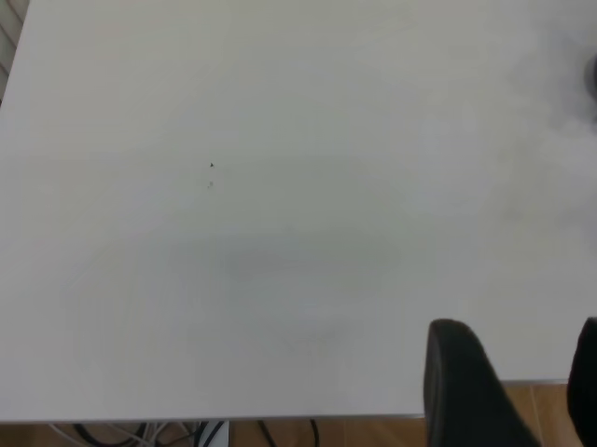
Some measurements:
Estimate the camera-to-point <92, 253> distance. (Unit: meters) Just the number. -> 0.511
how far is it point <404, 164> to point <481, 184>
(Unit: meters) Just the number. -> 0.073
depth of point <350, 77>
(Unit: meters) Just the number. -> 0.586
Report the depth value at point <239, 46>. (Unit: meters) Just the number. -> 0.607
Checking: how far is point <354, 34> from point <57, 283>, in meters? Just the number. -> 0.385
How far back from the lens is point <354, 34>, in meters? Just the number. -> 0.610
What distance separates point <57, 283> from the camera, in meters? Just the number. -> 0.499
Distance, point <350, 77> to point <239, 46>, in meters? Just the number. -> 0.124
